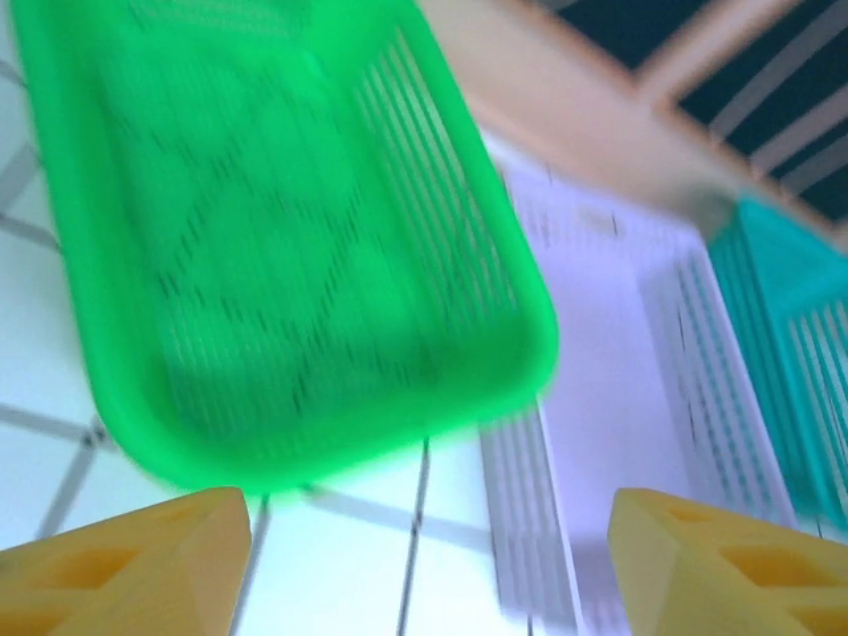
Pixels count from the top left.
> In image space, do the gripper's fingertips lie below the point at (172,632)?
no
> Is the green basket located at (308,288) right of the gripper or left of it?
left
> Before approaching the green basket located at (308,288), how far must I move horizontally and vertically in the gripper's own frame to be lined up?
left by 8.3 cm, down by 7.2 cm
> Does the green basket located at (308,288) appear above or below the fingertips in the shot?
above
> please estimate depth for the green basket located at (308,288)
37.2 cm
